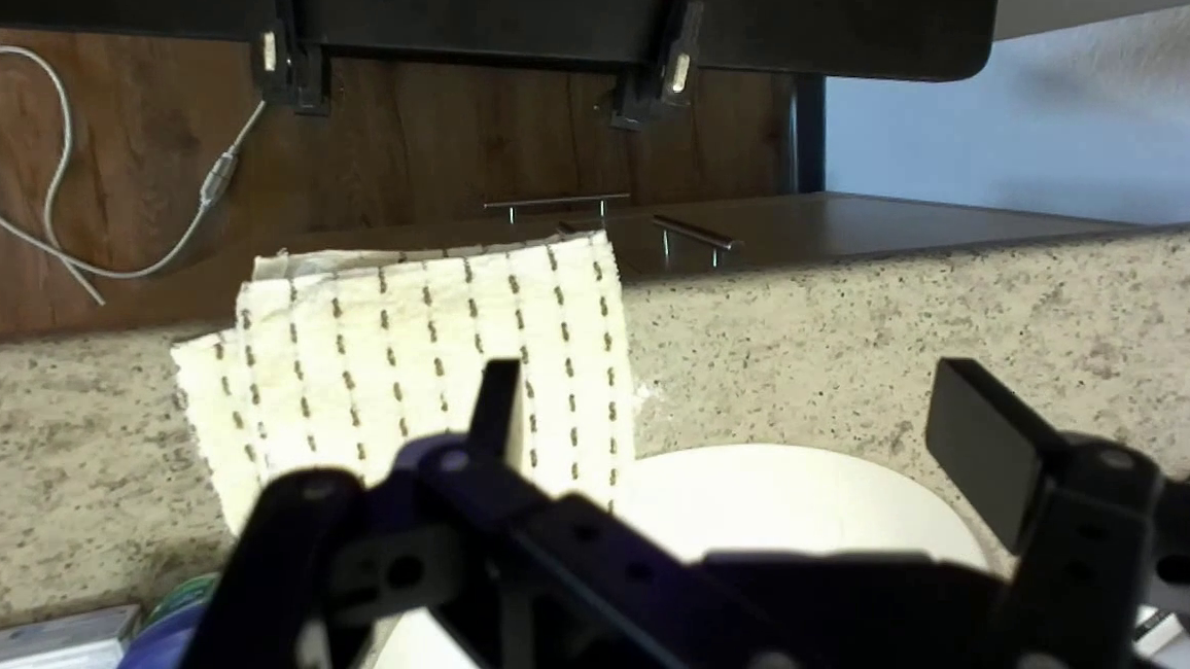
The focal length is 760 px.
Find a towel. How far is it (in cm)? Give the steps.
Position in the image: (340, 374)
Opposite edges: (182, 400), (629, 369)
Apparent span = √((629 − 182)² + (400 − 369)²) = 448 px
Physical span ≈ 22.9 cm
Depth = focal length × physical span ÷ apparent span = 760 × 22.9 ÷ 448 = 38.8 cm
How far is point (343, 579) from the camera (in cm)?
10.1
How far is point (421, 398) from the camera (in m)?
0.400
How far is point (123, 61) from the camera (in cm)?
118.5
